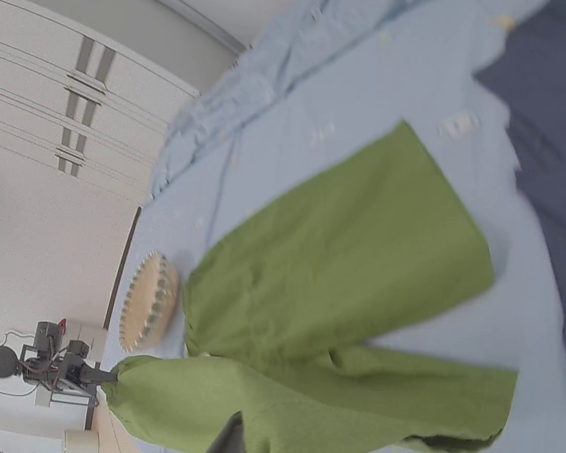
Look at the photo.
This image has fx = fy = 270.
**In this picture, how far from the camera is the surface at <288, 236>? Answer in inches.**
approximately 15.5 in

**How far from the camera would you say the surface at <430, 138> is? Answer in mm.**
approximately 304 mm

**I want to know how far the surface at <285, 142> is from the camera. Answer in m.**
approximately 0.536 m

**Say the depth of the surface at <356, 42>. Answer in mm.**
approximately 513 mm

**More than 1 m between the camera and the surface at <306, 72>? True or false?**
false

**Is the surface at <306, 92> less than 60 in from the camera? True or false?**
true

